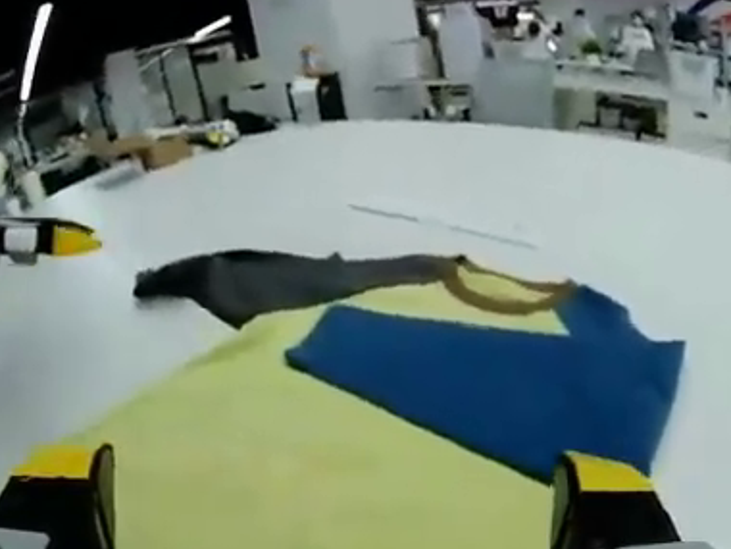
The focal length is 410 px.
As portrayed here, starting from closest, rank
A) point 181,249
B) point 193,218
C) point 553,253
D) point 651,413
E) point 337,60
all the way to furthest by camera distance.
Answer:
point 651,413 → point 553,253 → point 181,249 → point 193,218 → point 337,60

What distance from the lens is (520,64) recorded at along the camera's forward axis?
5.322ft

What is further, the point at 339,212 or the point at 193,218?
the point at 193,218

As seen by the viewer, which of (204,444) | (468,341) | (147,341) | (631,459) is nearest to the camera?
(631,459)

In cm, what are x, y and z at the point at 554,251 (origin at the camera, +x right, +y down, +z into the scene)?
(21.1, -2.4, 41.9)

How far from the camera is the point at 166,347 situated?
1.188 feet

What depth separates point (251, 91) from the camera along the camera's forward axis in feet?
11.033

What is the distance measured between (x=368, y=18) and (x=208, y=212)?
2.727 m

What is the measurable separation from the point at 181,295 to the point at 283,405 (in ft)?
0.777

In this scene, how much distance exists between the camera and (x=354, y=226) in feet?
1.801

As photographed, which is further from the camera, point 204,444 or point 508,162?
point 508,162

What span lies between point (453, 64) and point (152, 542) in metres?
2.630

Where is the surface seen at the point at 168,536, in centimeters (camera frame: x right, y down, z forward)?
(-11.5, 16.1, 18.9)

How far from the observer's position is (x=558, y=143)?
31.35 inches

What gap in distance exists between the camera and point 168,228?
0.671 meters

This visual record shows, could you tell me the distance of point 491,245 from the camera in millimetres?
451

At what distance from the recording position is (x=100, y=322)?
41.9 cm

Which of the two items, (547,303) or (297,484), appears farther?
(547,303)

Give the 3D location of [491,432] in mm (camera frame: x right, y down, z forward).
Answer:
(81, 98, 235)

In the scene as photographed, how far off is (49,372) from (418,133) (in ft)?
3.155

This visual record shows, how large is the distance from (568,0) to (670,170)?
6368mm

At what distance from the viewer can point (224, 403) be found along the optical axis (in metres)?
0.290

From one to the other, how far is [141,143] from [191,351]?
3.762 ft
